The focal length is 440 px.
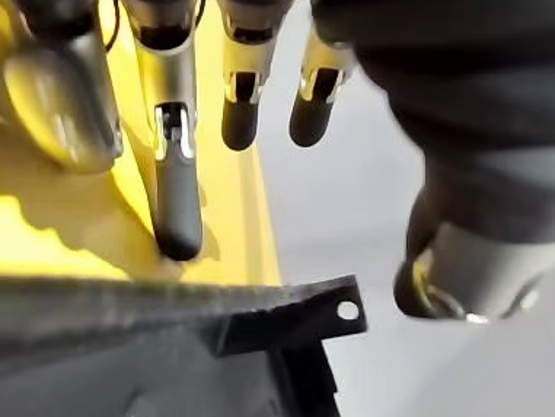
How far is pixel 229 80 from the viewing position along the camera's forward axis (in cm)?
16.1

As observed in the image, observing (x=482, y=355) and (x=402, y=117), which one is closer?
(x=402, y=117)

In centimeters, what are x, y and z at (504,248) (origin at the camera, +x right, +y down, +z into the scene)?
(3.4, 0.6, 7.1)

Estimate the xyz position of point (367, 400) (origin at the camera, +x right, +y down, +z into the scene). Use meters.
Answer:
(0.082, 0.176, 0.403)

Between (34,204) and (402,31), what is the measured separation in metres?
0.057

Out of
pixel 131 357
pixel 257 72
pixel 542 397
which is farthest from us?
pixel 542 397

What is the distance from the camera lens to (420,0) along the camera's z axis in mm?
48

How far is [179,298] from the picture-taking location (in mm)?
71

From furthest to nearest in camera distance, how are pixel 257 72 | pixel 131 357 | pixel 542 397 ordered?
pixel 542 397 > pixel 257 72 > pixel 131 357

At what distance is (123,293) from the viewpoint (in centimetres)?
6.3

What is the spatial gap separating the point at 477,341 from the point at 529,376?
0.050 metres

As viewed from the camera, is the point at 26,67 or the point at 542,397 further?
the point at 542,397

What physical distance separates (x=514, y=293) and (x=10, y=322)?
0.256 ft

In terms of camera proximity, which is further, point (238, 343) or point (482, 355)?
point (482, 355)

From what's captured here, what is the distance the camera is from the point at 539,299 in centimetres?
41.2

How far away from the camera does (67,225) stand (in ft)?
0.249

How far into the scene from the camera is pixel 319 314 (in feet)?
0.263

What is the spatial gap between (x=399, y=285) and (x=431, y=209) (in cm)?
2.1

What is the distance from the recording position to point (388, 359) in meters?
0.409

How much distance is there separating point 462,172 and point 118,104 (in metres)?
0.081

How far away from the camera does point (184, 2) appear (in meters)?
0.063

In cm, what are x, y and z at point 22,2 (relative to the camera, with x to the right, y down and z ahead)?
(-3.7, -3.0, 6.3)

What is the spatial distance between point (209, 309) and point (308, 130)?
0.406 ft
